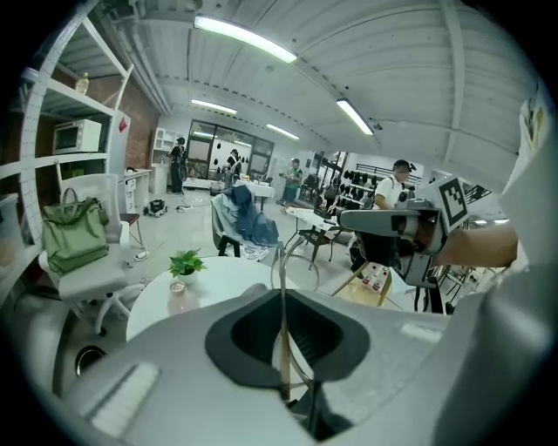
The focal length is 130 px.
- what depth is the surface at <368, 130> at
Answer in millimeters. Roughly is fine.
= 1875
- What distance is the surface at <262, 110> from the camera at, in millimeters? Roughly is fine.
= 2770
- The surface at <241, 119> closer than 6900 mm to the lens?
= Yes.
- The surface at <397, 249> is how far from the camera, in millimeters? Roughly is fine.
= 160
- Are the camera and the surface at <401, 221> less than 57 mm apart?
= No.
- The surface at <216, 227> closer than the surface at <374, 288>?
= Yes.
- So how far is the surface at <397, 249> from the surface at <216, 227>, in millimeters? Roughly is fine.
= 807
